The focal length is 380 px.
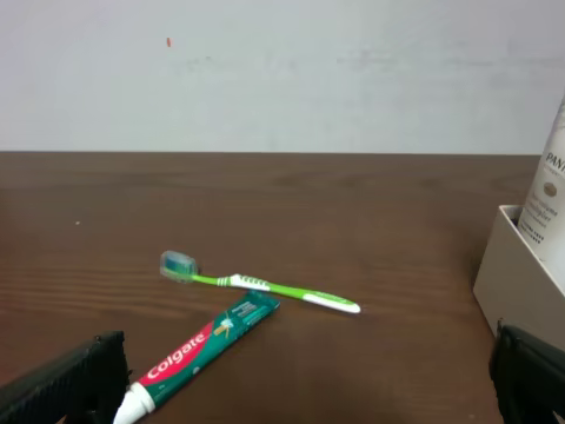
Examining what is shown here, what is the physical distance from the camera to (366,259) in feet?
1.27

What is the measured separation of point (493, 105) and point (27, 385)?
63.3cm

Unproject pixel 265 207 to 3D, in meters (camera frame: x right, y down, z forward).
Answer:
(-0.021, -0.005, 0.480)

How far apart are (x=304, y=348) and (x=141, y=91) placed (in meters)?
0.47

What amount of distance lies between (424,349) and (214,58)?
469 mm

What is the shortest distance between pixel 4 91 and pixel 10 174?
0.14 metres

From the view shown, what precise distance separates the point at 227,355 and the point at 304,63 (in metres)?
0.41

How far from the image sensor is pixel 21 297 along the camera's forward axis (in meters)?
0.36

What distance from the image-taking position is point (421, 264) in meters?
0.38

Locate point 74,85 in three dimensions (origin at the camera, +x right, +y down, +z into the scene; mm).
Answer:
(-315, -192, 594)

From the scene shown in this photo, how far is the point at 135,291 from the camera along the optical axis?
0.36 meters

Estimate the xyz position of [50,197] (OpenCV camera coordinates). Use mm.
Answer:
(-308, -20, 521)

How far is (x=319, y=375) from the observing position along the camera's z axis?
27.7 cm

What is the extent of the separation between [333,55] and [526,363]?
52.8cm

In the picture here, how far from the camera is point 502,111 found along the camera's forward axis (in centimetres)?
55.7

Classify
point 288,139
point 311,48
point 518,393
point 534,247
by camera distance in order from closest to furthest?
point 518,393 → point 534,247 → point 311,48 → point 288,139

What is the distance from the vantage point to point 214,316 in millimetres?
331

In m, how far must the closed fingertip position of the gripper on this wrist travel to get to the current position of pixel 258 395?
0.20

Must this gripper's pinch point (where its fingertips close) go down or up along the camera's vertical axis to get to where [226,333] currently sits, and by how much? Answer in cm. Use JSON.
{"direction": "down", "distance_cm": 6.0}

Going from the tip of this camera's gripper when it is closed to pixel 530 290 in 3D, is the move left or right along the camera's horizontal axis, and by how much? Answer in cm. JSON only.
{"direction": "right", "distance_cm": 15.7}

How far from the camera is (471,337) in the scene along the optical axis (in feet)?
0.98

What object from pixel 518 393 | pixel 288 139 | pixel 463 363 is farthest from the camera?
pixel 288 139

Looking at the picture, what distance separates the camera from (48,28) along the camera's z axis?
553mm

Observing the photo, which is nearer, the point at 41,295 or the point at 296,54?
the point at 41,295

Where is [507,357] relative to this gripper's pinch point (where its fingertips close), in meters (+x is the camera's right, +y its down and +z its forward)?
(0.046, -0.002, -0.014)

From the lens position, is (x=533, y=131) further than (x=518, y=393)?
Yes

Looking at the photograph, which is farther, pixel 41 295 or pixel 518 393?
pixel 41 295
